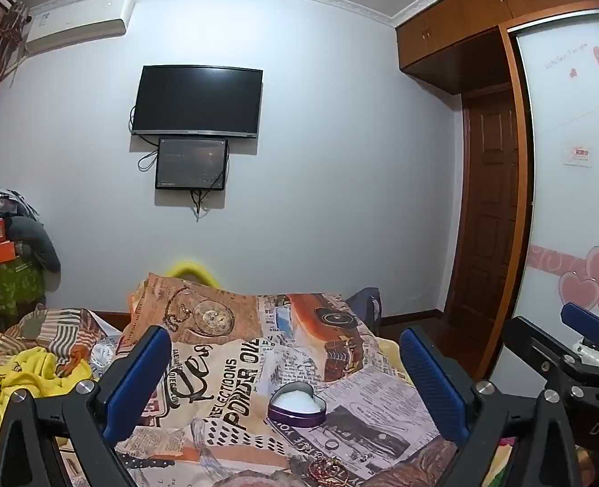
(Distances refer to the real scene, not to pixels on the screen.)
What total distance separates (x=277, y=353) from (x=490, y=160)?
83.19 inches

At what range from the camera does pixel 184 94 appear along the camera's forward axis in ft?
4.25

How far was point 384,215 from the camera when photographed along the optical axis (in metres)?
1.91

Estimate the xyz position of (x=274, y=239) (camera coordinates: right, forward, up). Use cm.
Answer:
(-15.1, 168.7, 2.5)

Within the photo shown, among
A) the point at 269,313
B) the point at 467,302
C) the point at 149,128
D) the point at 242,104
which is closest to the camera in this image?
the point at 269,313

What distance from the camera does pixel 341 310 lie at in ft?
3.26

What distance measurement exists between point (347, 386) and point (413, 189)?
178.7 centimetres

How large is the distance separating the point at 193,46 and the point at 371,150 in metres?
1.38

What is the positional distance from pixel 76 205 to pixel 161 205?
56.9cm

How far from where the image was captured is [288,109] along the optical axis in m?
1.57

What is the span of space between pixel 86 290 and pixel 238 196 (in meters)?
1.16

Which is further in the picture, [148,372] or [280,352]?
[280,352]

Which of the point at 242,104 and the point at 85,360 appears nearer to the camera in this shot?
the point at 85,360

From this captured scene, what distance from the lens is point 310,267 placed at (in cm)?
179.5

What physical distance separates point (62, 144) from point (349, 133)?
187.4 cm

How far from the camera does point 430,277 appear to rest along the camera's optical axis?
7.179 feet

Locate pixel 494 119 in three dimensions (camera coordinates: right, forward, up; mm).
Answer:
(1536, 1606, 975)

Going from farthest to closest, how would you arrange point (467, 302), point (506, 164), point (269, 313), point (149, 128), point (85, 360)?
point (467, 302)
point (506, 164)
point (149, 128)
point (269, 313)
point (85, 360)

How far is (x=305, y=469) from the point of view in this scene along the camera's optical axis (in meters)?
0.29

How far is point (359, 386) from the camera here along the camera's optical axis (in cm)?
52.0

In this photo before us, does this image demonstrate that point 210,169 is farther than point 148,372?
Yes

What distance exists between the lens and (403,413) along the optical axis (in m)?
0.43

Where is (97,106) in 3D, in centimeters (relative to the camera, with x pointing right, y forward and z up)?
(-120.5, 118.2, 84.1)
